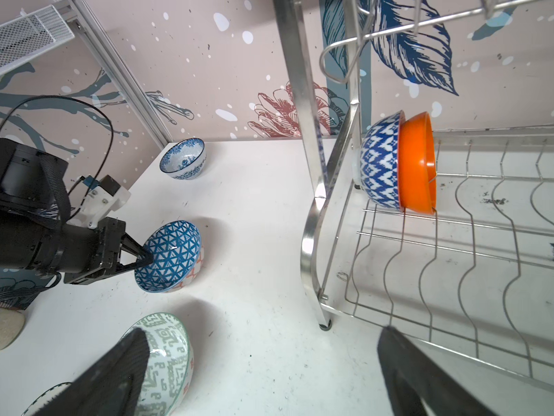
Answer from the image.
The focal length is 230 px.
What's the distance to the spot at pixel (489, 326) from the camera position? Answer in inches.

About 10.3 inches.

Report the point-to-point distance between the spot at pixel (489, 326) and the spot at pixel (232, 344). Answer in inches.

Best guess: 11.6 inches.

Kindly provide the distance between the spot at pixel (211, 209) and the spot at pixel (387, 349). Answer in inches.

Around 17.3 inches.

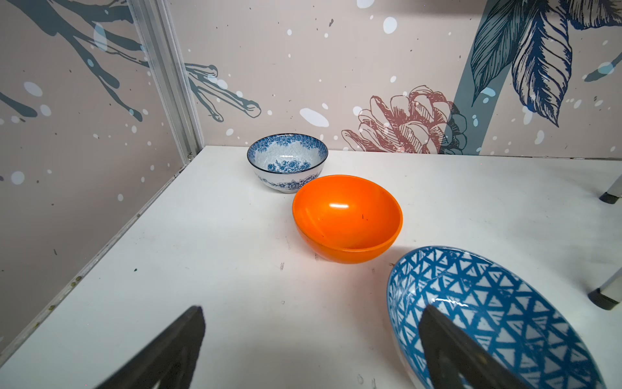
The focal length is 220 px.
What's the distance to the spot at pixel (305, 302) from the camera position? Answer in inches.

About 8.1 inches.

Report the point-to-point distance between the spot at pixel (187, 179) and the spot at pixel (305, 302). Answer in inches.

Best guess: 11.0 inches.

Kindly provide the distance between the spot at pixel (432, 108) and the spot at pixel (439, 75). Answer in inches.

Around 2.3 inches.

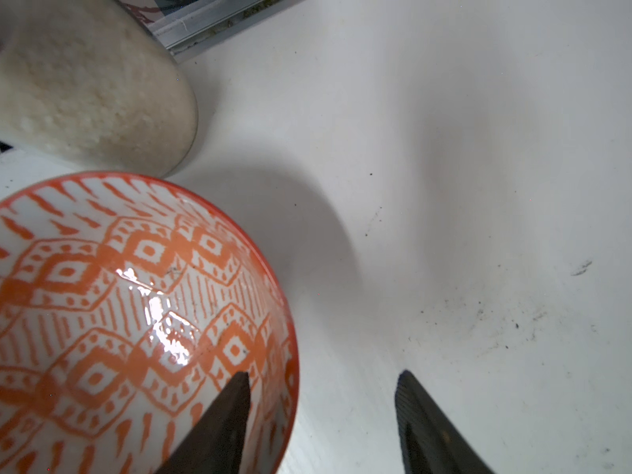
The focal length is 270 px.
What's the distance to the spot at pixel (210, 429) from the camera position? Answer in inches.

About 2.7 inches.

Report the point-to-point distance between the spot at pixel (60, 318) and the spot at pixel (231, 347). Answer in inches.

Best guess: 2.7 inches.

Kindly provide the distance between the spot at pixel (210, 429) and the spot at pixel (630, 284). Answer in inches.

Around 8.2 inches.

